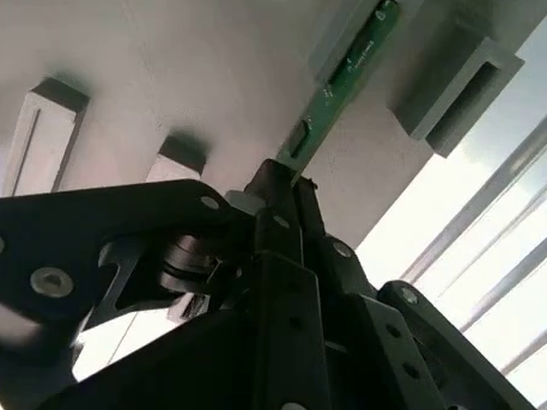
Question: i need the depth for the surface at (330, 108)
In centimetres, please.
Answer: 15.0 cm

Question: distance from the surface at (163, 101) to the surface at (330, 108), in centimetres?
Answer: 6.0 cm

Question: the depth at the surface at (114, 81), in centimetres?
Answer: 16.3 cm

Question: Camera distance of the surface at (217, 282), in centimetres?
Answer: 11.4 cm

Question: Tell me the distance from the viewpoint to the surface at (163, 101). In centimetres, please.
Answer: 16.7 cm

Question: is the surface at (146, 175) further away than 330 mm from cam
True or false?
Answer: false

